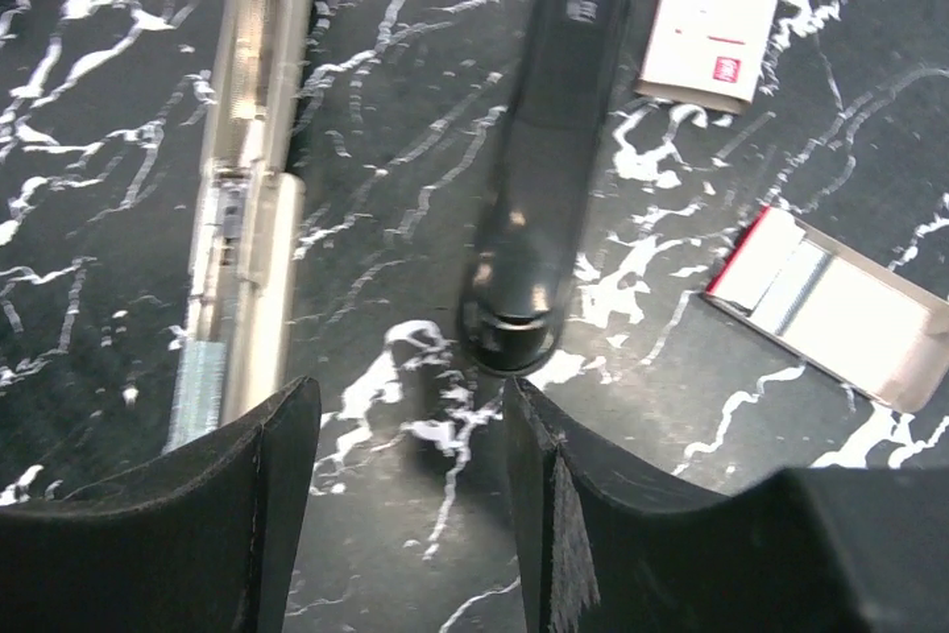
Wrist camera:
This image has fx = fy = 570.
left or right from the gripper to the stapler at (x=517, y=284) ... Right.
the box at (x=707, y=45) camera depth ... 20.8 cm.
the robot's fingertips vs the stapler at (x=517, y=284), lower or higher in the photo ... Lower.
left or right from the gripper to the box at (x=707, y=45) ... Right.
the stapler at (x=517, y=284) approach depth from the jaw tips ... 2.2 cm.
